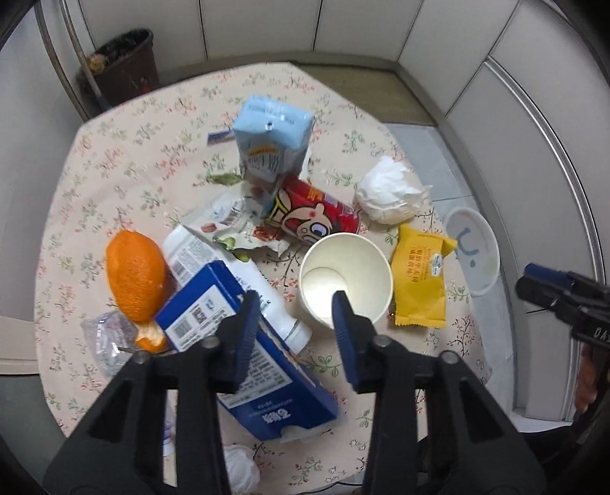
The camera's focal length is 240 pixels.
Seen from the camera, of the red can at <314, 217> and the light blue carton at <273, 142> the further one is the red can.
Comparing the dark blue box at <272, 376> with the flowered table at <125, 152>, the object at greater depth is the flowered table.
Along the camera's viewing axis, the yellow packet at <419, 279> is 8.2 inches out.
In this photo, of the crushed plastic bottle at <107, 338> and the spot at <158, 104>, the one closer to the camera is the crushed plastic bottle at <107, 338>.
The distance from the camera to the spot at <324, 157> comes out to 11.4 inches.
